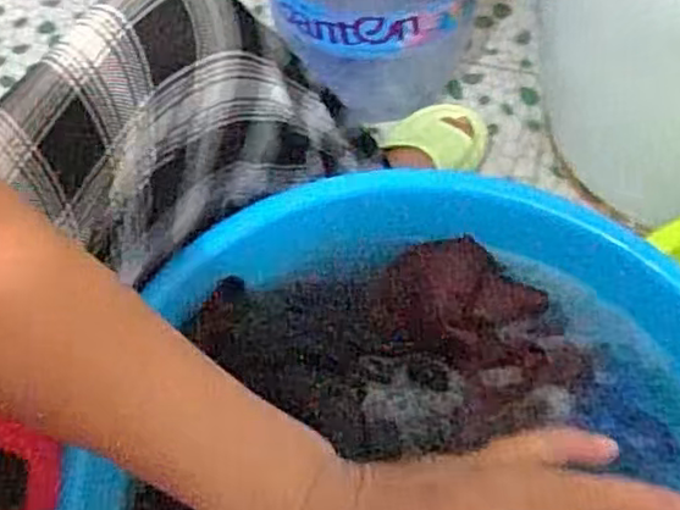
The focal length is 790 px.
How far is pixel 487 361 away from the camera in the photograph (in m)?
0.56

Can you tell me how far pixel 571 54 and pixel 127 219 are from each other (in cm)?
51.2

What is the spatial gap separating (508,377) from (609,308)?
0.09 metres

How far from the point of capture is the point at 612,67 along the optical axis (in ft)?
2.56

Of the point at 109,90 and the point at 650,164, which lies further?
the point at 650,164

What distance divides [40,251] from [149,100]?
0.18m

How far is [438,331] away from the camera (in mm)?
566

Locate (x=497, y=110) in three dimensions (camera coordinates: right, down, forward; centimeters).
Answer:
(20.2, -19.0, 103.6)

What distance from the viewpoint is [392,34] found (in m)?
0.83

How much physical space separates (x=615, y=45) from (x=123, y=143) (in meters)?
0.50

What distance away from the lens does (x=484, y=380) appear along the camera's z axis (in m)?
0.55

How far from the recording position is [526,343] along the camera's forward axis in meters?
0.56

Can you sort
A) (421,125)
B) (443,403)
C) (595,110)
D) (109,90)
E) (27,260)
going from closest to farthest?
1. (27,260)
2. (109,90)
3. (443,403)
4. (595,110)
5. (421,125)

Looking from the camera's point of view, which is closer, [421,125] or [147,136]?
[147,136]

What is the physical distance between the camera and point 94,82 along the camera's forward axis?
0.47 meters

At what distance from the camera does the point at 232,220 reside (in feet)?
1.80

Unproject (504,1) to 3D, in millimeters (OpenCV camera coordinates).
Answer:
(231, -360, 1112)

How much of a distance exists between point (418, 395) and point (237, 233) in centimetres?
16.2

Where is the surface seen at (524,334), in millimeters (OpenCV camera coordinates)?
(123, 52, 568)

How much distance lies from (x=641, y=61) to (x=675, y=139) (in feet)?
0.30

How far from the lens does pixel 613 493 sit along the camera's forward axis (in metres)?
0.34

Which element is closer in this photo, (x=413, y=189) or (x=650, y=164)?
(x=413, y=189)

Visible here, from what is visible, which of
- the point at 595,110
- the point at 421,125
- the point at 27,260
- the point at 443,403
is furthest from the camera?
the point at 421,125
